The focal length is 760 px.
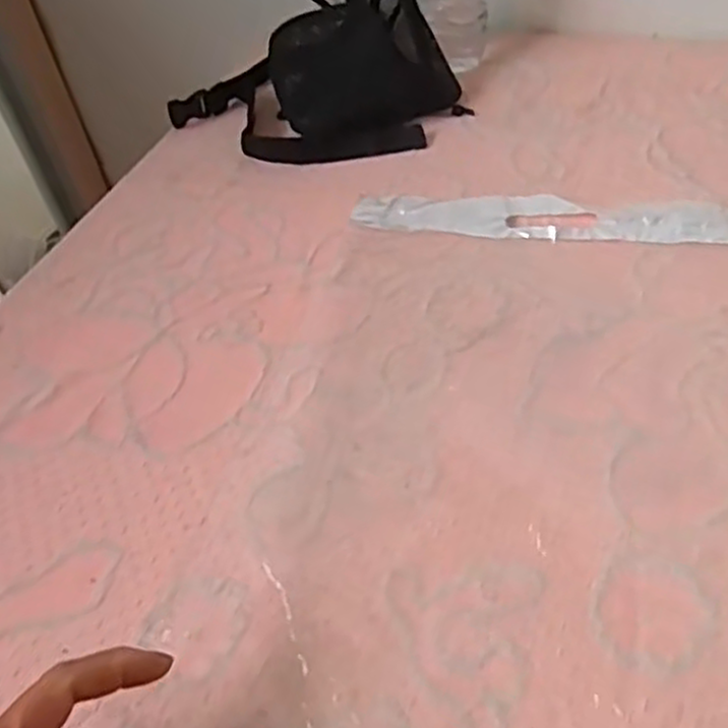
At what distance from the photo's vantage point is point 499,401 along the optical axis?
45.7cm

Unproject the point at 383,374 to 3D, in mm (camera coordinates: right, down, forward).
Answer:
(13, 6, 487)

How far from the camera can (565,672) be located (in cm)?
34.8

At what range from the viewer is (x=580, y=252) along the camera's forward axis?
0.539m

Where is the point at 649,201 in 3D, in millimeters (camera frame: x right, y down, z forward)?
(215, -122, 559)

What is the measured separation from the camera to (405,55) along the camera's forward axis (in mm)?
746

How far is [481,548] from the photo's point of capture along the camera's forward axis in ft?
1.301

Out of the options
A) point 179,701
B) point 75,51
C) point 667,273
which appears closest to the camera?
point 179,701

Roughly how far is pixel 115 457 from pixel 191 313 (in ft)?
0.410

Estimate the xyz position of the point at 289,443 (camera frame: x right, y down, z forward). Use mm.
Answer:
(-44, 47, 457)

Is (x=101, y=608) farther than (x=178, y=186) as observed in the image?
No

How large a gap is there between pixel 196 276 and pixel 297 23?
34.5 centimetres

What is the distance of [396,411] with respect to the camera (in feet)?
1.521

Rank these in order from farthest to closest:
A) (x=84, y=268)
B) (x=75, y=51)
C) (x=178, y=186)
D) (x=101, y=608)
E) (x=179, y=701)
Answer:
1. (x=75, y=51)
2. (x=178, y=186)
3. (x=84, y=268)
4. (x=101, y=608)
5. (x=179, y=701)

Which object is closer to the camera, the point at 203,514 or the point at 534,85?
the point at 203,514

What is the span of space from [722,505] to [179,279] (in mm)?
399

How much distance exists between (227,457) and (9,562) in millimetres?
125

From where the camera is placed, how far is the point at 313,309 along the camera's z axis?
535 millimetres

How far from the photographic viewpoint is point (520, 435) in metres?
0.440

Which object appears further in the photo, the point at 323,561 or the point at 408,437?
the point at 408,437

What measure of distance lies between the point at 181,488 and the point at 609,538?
238 millimetres

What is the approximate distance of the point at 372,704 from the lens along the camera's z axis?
0.349 metres

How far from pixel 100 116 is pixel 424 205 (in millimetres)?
718
